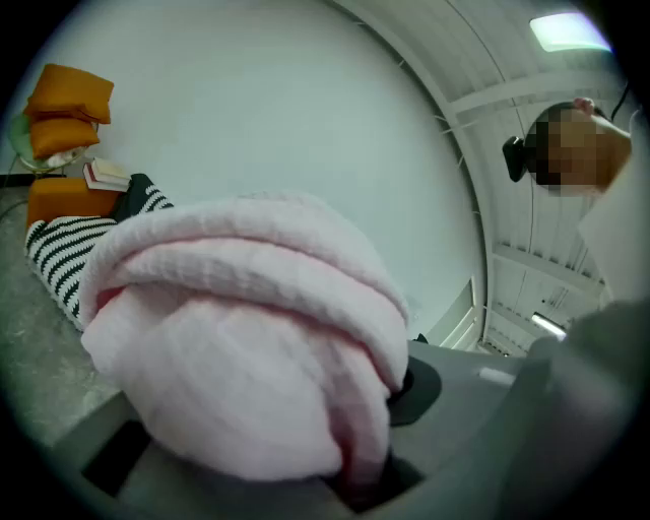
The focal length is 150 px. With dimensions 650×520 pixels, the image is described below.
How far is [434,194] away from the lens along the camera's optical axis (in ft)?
3.889

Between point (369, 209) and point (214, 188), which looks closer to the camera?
point (214, 188)

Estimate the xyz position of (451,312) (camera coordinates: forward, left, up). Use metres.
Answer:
(2.313, -2.364, -1.028)

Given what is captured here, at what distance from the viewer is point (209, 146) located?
0.629 metres

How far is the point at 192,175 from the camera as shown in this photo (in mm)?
646

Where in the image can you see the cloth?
[244,344]

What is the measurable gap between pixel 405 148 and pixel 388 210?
537mm

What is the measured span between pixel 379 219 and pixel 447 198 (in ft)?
2.965

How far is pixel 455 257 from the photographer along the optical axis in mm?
1588

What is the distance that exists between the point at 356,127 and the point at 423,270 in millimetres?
1421

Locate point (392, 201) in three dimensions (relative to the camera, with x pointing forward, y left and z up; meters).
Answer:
(1.079, -0.512, 0.430)

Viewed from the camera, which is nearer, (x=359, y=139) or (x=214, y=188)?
(x=214, y=188)

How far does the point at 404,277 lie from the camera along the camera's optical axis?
1370 mm

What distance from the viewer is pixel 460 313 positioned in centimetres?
251.7

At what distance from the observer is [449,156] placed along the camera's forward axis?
1.123m

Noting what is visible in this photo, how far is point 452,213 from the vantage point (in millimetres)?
1342

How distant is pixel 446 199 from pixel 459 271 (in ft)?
3.685

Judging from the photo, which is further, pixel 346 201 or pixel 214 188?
pixel 346 201
